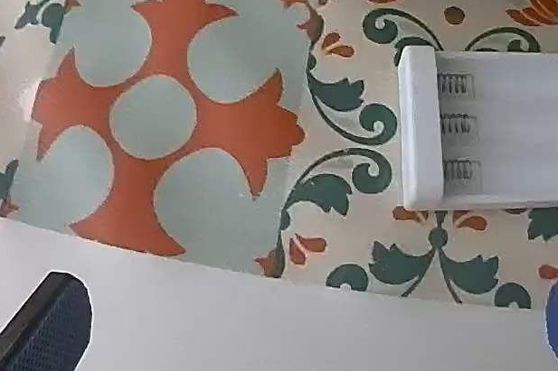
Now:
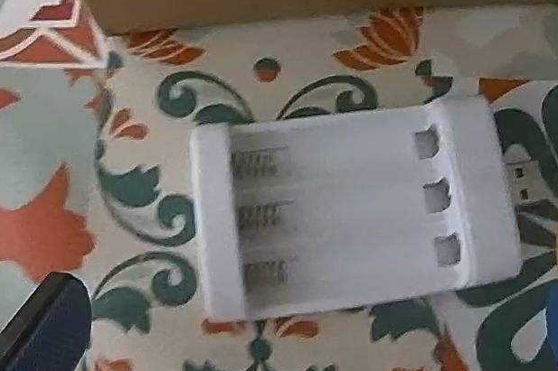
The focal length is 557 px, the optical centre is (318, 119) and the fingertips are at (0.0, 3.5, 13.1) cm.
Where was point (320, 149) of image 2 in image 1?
[499, 79]
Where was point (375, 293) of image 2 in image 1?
[538, 196]
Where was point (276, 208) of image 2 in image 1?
[466, 119]
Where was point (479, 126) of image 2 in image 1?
out of view
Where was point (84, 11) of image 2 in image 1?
out of view
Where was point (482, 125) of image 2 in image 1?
out of view
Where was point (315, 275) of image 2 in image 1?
[493, 176]
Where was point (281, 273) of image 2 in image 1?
[467, 171]
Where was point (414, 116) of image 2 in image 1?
out of view
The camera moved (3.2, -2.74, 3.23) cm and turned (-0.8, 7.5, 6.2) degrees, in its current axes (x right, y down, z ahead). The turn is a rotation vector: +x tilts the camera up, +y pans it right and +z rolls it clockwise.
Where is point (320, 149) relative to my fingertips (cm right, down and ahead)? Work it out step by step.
In image 1: (499, 79)
Lens distortion: too large to triangulate
Depth by eye ≈ 13.8 cm
Right of the camera = (x - centre x) * depth / focal length = (320 - 318) * 13.8 / 557 = 0.0 cm
Down from the camera = (y - centre y) * depth / focal length = (149 - 119) * 13.8 / 557 = 0.7 cm
From the fingertips = (right, down, depth) - fingertips = (0.0, 0.7, 13.8) - (0.0, 3.5, 13.1) = (0.0, -2.8, 0.7) cm
Between the fingers? no
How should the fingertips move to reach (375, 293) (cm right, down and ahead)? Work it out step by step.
In image 1: (538, 196)
Lens distortion: large, but it mostly cancels out here
With the camera's turn undone = (538, 196) rotated by (0.8, -7.5, -6.2) degrees = (463, 166)
Parallax in y = 166 - 293 = -127 px
Pixels from centre = 166 - 119 = 47 px
Depth = (focal length * move down - pixels from centre * move ahead) / parallax = (557 * (-2.74) - 47 * 3.23) / (-127) = (-1526.18 - 151.81) / (-127) = -1677.99 / (-127) = 13.2 cm
Right of the camera ≈ 1.4 cm
Down from the camera ≈ 4.3 cm
From the fingertips = (right, down, depth) - fingertips = (1.4, 4.3, 13.2) - (0.0, 3.5, 13.1) = (1.4, 0.8, 0.1) cm
Between the fingers? yes
